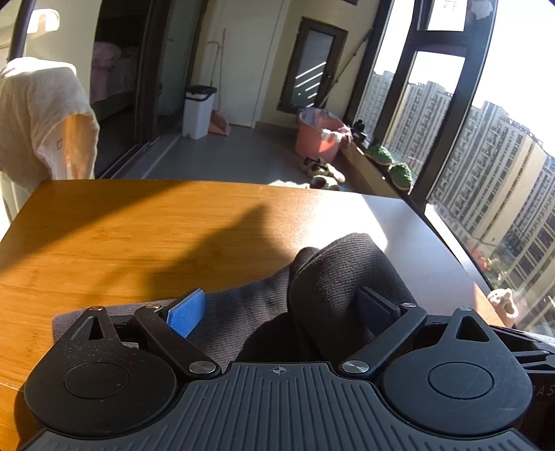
**Distance of the spot at pixel [391, 47] from the lens?**
172 centimeters

**Distance of the spot at pixel [150, 40] from the lens?**
106 centimeters

**Distance of the spot at pixel [320, 107] from the lens?**
230 centimeters

